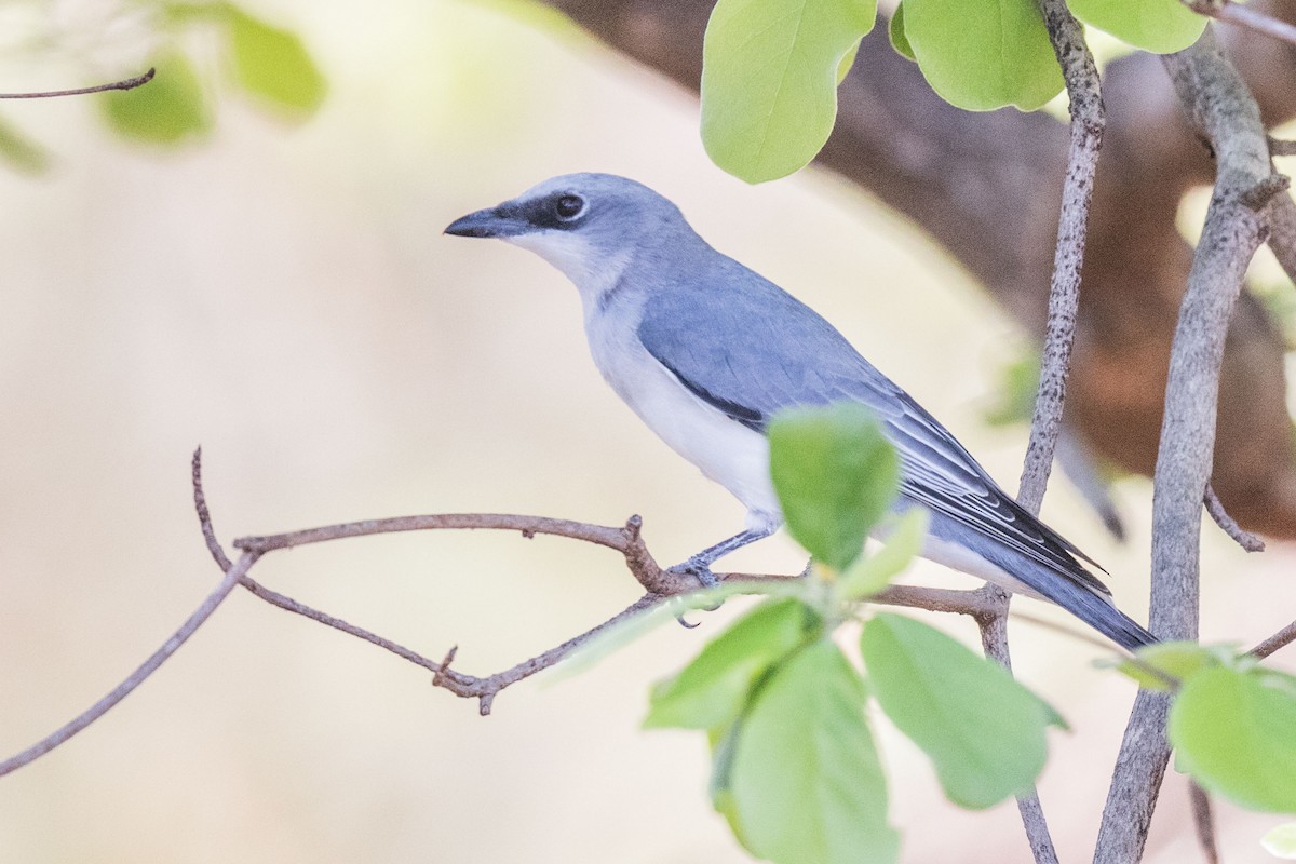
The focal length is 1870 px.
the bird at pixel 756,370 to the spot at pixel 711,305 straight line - 32 millimeters
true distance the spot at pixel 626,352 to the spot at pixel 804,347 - 52 millimeters
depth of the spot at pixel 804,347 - 544 millimeters
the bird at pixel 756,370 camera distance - 538 millimeters
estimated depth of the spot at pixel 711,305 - 560 millimeters
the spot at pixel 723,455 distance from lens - 527 millimeters
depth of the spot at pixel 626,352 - 553 millimeters
